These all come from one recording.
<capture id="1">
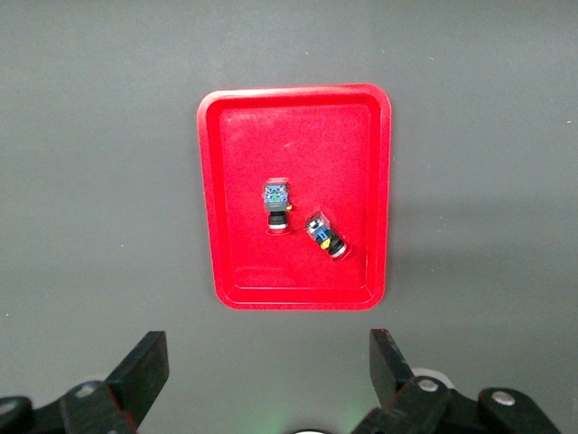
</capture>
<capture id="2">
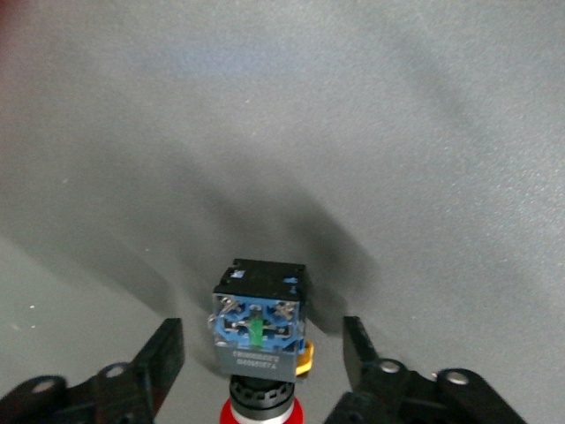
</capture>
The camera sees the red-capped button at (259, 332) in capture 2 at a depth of 5.1 inches.
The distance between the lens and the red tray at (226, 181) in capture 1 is 21.1 inches.
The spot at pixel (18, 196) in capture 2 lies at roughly 6.3 inches from the camera.
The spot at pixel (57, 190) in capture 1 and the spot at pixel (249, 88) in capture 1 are 13.9 inches apart.
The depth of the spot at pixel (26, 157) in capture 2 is 6.0 inches.
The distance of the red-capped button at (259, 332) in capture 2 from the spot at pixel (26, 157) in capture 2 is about 5.1 inches.
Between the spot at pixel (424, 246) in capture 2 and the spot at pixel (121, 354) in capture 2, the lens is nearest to the spot at pixel (424, 246) in capture 2.
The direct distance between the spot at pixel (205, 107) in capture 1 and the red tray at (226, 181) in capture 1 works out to 4.4 inches.
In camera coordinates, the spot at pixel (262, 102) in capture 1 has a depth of 19.5 inches.
